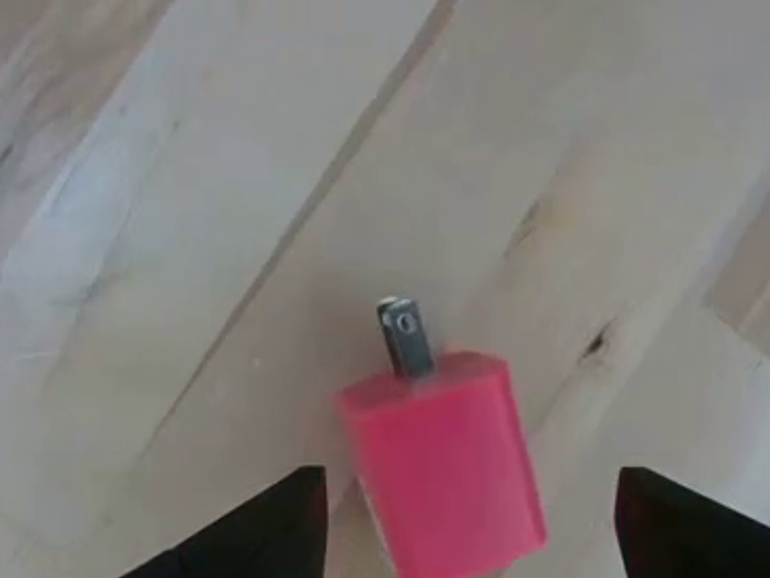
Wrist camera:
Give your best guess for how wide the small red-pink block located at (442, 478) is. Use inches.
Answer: Around 1.3 in, I'd say.
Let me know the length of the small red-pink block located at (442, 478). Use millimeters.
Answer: About 60 mm.
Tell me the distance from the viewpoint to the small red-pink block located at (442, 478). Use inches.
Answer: The camera is 5.1 in from the small red-pink block located at (442, 478).
